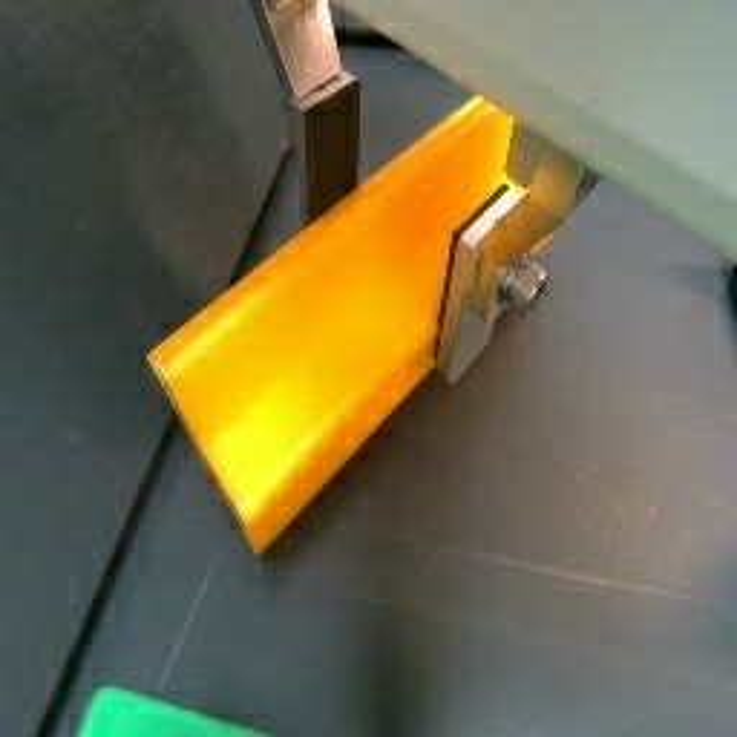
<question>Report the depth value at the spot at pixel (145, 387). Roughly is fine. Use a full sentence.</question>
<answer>The z-distance from the camera to the spot at pixel (145, 387) is 15 cm.</answer>
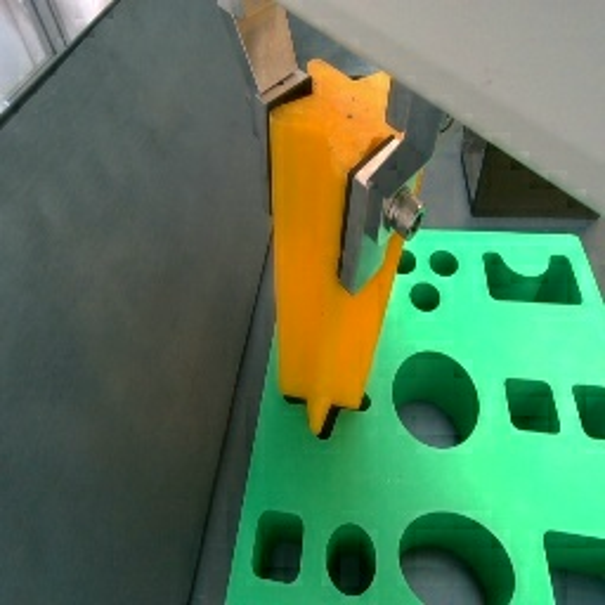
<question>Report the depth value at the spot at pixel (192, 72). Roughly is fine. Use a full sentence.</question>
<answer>The z-distance from the camera to the spot at pixel (192, 72) is 38 cm.</answer>
